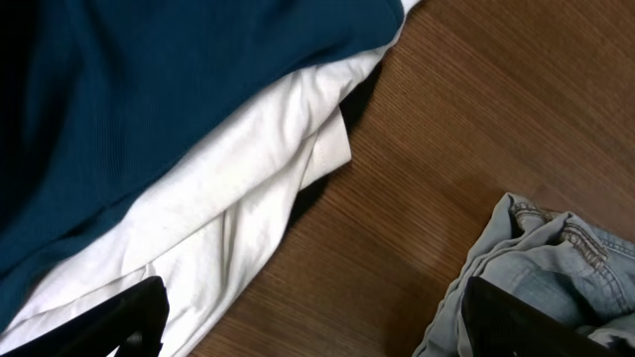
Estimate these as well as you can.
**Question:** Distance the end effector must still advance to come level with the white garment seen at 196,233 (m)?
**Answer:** 0.066

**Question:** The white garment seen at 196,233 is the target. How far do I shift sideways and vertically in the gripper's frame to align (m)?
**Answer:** left 0.062, down 0.026

